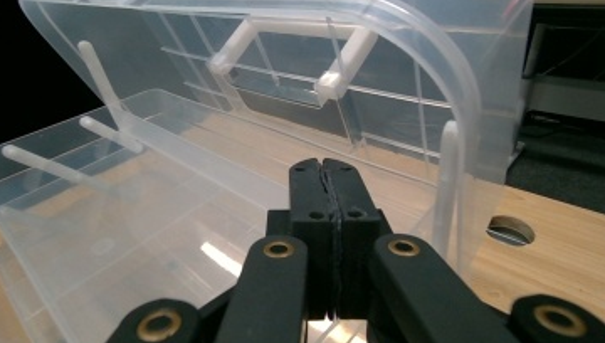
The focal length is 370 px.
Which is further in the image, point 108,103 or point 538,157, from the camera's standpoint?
point 538,157

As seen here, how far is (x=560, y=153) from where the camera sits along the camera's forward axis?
167.2cm

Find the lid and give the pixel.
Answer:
(405, 54)

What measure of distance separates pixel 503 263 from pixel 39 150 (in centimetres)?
44.3

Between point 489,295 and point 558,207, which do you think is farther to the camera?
point 558,207

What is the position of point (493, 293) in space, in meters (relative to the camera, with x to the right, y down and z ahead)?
(0.177, 0.113, 0.347)

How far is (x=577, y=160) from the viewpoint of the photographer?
162.1cm

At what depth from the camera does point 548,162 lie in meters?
1.62

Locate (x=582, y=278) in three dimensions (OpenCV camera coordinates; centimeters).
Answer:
(26.4, 10.1, 35.5)

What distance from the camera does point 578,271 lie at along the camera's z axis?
0.36m

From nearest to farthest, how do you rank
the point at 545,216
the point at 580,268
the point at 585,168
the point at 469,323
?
1. the point at 469,323
2. the point at 580,268
3. the point at 545,216
4. the point at 585,168

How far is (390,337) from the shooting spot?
0.234ft

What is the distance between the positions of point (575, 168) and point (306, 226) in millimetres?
1882

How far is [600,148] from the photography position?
1.67m

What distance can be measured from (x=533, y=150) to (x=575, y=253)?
1.55m

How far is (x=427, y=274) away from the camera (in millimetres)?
64

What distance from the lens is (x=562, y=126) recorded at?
6.109ft

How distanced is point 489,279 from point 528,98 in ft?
4.74
